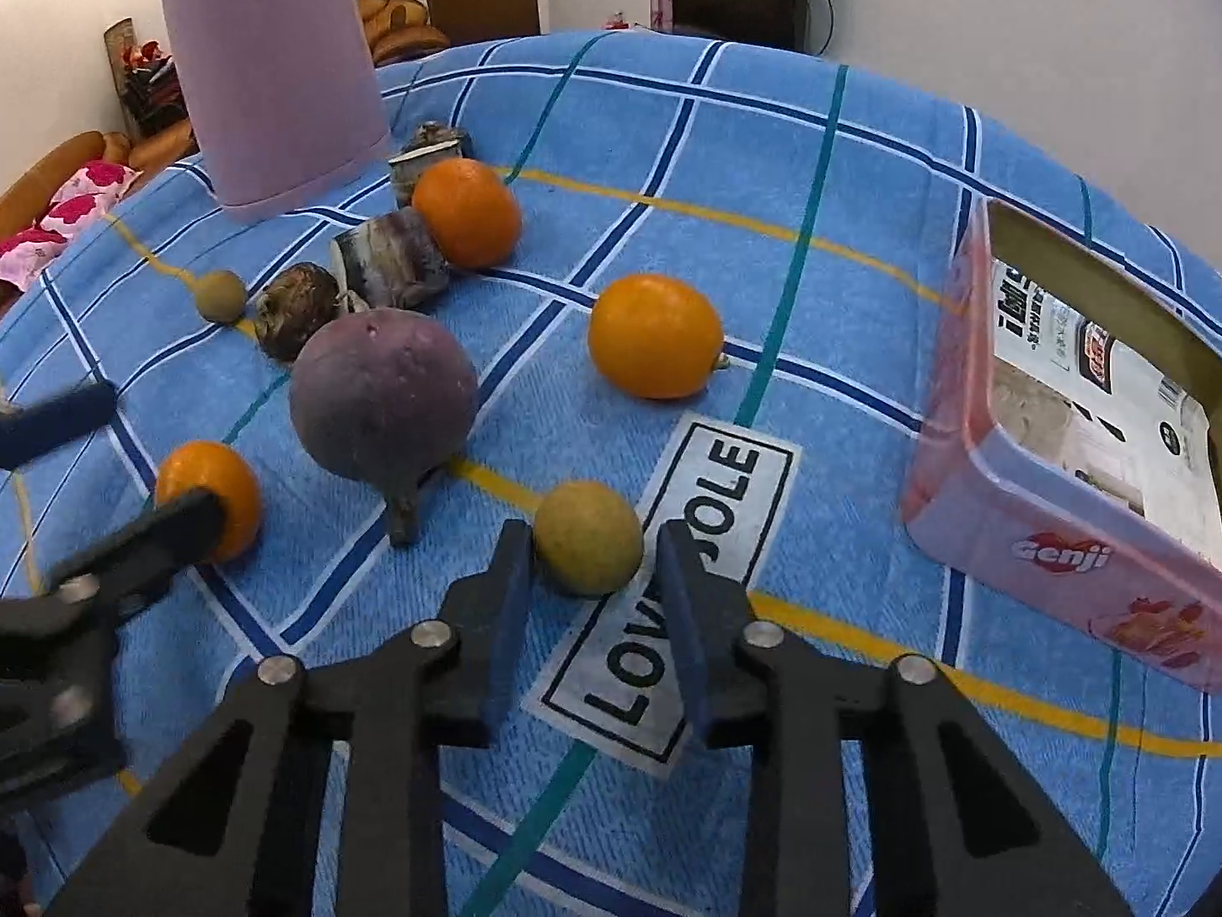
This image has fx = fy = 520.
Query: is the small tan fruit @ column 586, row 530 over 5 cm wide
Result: no
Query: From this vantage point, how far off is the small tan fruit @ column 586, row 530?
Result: 10.9 cm
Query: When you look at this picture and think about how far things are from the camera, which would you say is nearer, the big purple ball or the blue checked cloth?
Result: the big purple ball
